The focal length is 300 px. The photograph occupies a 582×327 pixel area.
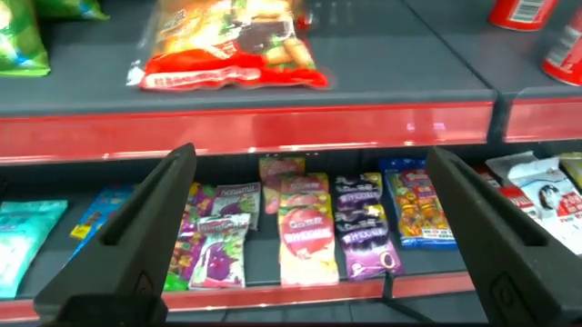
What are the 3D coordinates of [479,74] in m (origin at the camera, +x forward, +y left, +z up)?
(0.309, -0.195, 0.101)

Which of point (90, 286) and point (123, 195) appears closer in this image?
point (90, 286)

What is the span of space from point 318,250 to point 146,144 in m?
0.420

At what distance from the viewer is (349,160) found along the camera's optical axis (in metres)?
0.740

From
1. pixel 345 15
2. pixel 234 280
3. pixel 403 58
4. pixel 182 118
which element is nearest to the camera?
pixel 182 118

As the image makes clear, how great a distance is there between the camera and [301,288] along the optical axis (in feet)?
1.889

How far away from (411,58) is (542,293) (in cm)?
31.0

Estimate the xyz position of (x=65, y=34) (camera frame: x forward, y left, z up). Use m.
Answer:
(0.369, 0.282, 0.169)

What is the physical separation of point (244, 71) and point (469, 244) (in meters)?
0.232

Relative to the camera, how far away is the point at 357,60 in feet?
1.066

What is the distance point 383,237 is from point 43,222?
725 mm

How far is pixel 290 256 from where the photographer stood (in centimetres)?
59.5

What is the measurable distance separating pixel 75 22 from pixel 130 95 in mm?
233

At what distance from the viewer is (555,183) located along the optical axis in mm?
688

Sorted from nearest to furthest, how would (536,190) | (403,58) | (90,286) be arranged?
1. (90,286)
2. (403,58)
3. (536,190)

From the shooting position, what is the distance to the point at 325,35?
1.218 feet

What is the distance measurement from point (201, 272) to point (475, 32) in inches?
23.00

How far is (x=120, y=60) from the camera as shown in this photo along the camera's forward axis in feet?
1.060

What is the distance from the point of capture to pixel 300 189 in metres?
0.694

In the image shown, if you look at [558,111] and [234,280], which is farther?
[234,280]

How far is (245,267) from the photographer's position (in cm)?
59.2

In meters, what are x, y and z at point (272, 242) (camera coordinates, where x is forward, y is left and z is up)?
(0.630, 0.040, -0.151)

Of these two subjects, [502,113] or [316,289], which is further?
[316,289]
